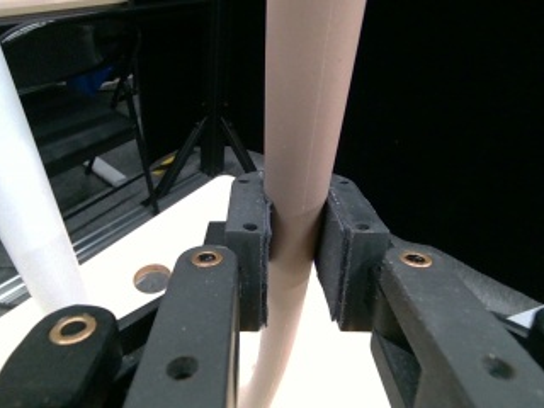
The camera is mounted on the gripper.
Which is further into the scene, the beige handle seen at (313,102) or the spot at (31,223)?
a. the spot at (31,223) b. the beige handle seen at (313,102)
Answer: a.
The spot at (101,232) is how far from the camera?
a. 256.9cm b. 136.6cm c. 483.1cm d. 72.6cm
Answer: b.
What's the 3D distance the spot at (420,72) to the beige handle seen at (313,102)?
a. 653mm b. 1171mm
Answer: b.
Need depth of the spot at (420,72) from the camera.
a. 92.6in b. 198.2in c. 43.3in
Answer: c.
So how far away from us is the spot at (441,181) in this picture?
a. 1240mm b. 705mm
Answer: a.
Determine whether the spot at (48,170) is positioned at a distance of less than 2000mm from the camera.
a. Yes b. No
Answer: a.
